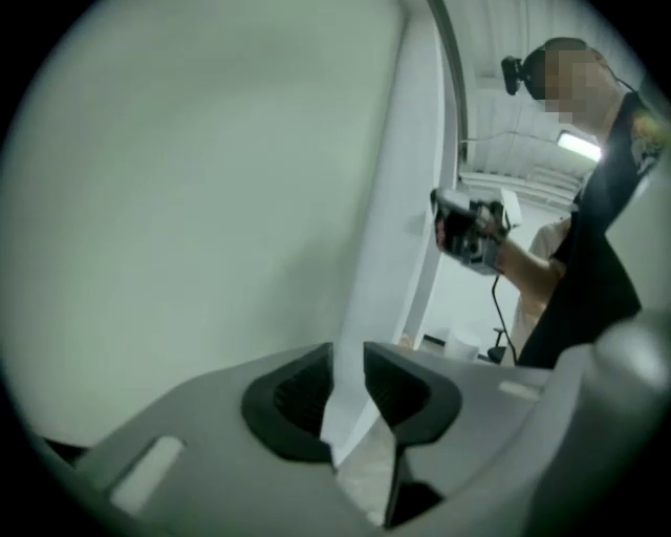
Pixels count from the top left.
So how far away from us is the spot at (437, 334) in this picture? (Unit: cm) Round it. Return JSON. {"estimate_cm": 204}
Tell me whether the spot at (424, 242) is closer to the camera than the spot at (488, 265). Return JSON. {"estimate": false}
the spot at (438, 202) further from lens than the spot at (401, 173)
Return JSON. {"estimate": false}
How far from the camera would you say the spot at (467, 214) is? (Unit: cm) Round it. Return JSON. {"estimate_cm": 21}
